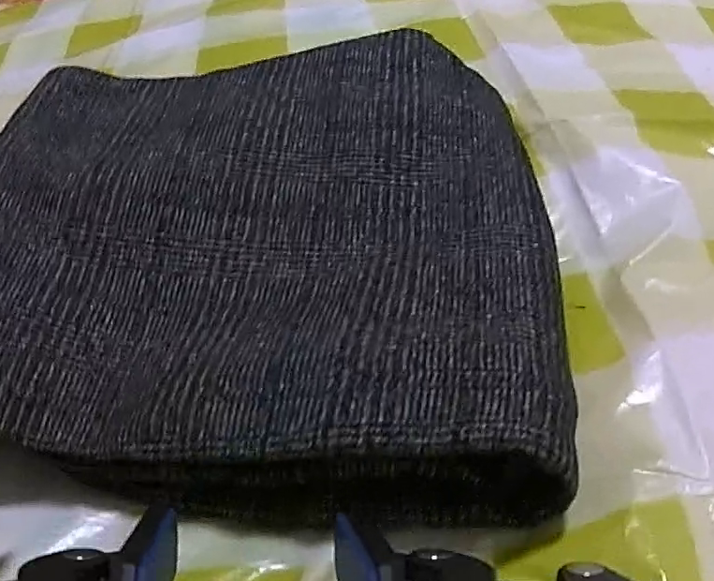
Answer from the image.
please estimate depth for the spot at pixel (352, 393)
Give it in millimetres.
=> 176mm.
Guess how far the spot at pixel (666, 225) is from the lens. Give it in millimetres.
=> Roughly 258mm.
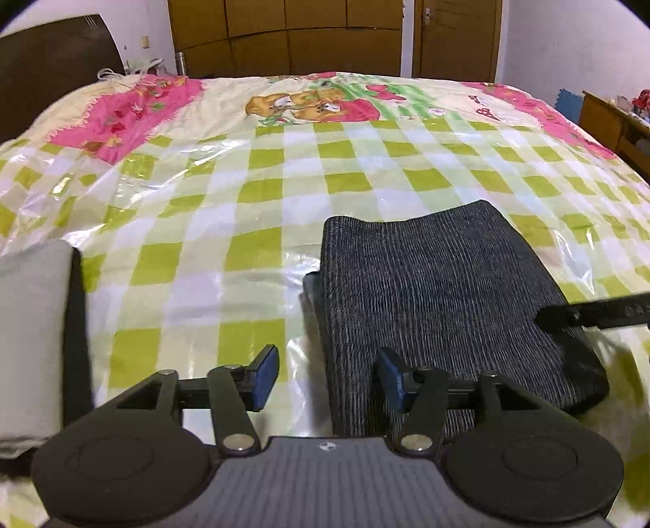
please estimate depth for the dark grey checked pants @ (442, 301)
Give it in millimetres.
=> 202mm.
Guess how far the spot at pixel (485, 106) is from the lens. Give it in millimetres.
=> Roughly 658mm.
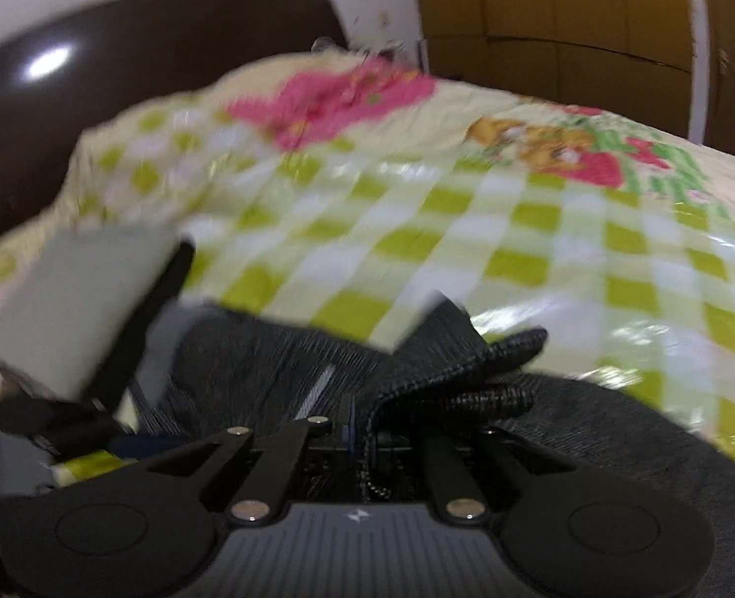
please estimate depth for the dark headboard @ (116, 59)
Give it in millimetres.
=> 608mm.
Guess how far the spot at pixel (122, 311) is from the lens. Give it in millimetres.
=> Roughly 288mm.
